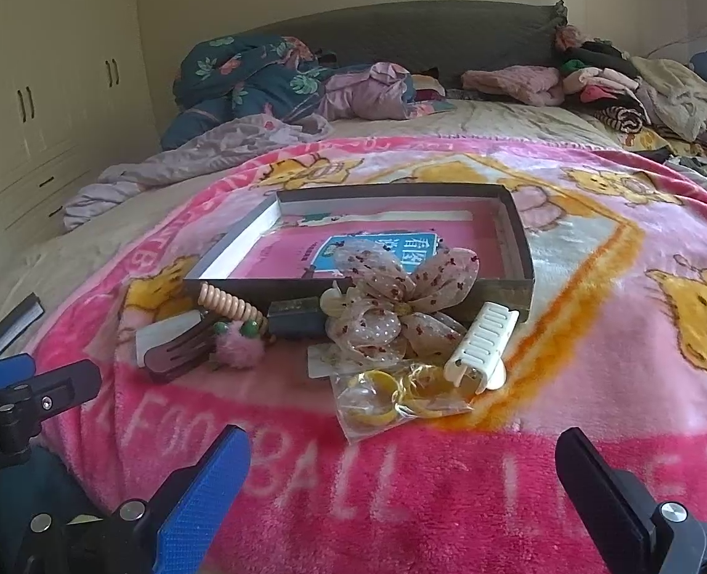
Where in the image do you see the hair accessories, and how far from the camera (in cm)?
[400,316], 25.2 cm

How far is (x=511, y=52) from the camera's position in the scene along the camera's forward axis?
5.433 ft

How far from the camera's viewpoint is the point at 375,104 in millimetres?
1294

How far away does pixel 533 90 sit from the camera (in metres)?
1.422

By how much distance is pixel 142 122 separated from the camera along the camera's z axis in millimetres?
2452

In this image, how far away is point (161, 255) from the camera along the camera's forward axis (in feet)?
1.672

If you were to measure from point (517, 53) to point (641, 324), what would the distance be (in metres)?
2.038

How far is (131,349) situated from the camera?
1.017 ft

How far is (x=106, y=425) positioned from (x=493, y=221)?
462mm

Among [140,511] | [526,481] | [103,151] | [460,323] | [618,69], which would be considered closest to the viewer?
[140,511]

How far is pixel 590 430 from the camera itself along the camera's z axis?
187mm

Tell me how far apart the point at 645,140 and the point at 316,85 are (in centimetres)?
141.8

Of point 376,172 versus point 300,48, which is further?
point 300,48

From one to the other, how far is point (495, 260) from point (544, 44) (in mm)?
2018

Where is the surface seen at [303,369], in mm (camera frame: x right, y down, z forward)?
(-38, 61, 275)

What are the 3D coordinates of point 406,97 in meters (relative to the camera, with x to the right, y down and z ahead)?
(0.171, -0.696, 1.250)

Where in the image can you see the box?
(520, 255)

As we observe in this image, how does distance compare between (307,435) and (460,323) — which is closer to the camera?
(307,435)

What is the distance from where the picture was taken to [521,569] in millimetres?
140
